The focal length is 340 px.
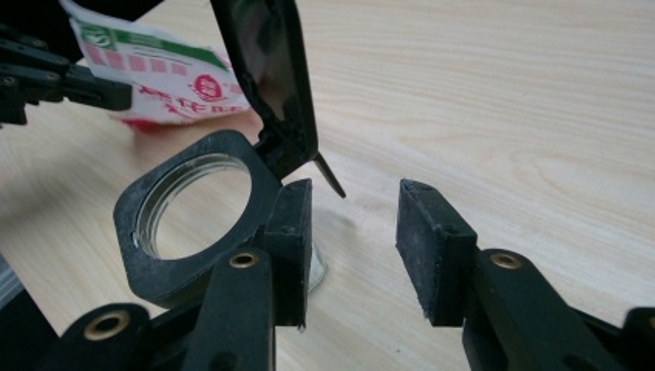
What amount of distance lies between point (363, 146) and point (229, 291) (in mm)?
208

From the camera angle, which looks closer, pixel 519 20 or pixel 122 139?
pixel 519 20

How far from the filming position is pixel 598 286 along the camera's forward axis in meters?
0.17

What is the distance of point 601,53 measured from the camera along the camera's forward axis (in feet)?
0.84

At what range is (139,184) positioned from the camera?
0.17 m

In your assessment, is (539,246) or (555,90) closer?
(539,246)

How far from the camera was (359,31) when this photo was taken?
35.4 cm

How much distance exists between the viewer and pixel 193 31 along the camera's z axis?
0.45 m

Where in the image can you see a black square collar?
(155,232)

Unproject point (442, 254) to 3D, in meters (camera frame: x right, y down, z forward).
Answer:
(0.026, 0.015, 0.074)

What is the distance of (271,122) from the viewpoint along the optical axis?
0.16 m

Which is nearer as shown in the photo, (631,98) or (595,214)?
(595,214)

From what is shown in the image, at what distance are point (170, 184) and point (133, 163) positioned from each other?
0.571ft

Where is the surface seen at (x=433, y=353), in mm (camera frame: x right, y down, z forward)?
(53, 83, 166)

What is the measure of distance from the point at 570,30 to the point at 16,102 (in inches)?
16.59

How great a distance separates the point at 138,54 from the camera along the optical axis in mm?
236

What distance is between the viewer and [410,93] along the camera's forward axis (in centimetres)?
28.0
